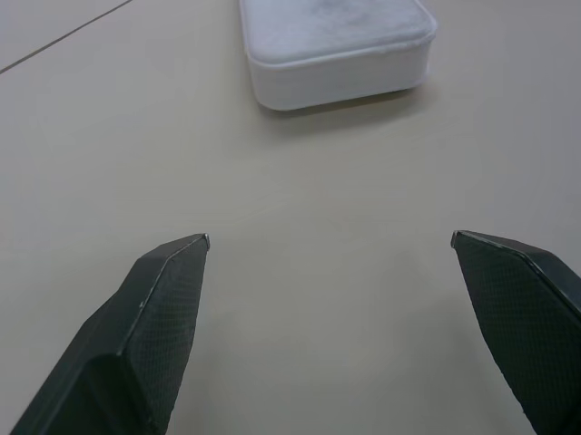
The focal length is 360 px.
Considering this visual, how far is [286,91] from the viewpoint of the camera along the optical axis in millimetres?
144

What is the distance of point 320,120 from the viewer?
0.514 feet

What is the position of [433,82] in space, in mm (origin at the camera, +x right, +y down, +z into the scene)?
(65, -62, 161)

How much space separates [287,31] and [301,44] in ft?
0.035

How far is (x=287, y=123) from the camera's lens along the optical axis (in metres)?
0.157

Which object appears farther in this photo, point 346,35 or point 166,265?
point 346,35

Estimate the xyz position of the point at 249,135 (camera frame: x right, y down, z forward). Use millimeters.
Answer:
(-18, -36, 155)

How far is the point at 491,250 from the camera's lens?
8.2 cm

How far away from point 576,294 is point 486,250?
2.3 cm

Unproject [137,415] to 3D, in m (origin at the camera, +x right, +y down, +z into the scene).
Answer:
(-0.026, 0.034, 0.061)

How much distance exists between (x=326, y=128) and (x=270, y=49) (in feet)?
0.129

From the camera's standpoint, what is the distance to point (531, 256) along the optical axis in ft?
0.232

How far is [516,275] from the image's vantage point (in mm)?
72

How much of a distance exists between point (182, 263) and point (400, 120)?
4.52 inches

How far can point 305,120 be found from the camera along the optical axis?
6.18 inches

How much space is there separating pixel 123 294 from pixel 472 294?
81mm

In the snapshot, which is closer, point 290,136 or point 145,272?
point 145,272

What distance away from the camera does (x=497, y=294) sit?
0.256 ft

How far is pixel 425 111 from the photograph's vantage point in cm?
15.4

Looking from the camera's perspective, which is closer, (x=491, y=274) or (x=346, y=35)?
(x=491, y=274)

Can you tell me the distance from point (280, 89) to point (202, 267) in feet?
0.273
